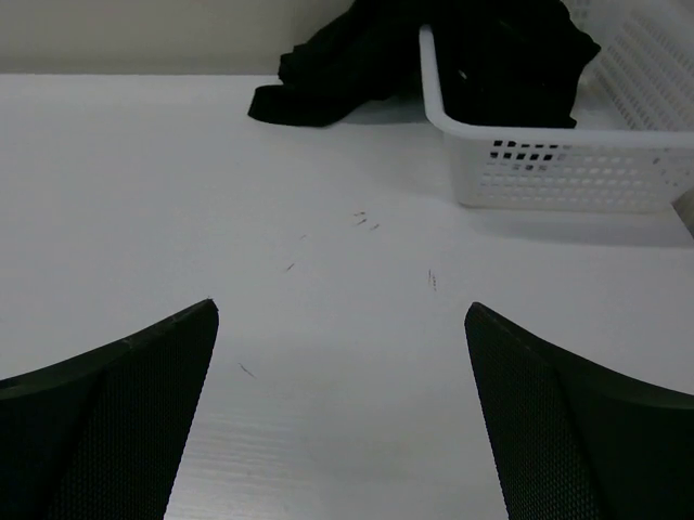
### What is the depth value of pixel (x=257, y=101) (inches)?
20.3 in

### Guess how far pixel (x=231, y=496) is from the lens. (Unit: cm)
23.9 cm

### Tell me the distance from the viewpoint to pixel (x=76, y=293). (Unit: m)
0.337 m

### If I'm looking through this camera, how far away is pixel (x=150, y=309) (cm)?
32.6 cm

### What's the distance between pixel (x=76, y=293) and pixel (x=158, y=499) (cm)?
28.9 cm

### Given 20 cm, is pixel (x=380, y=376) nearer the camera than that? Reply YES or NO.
NO

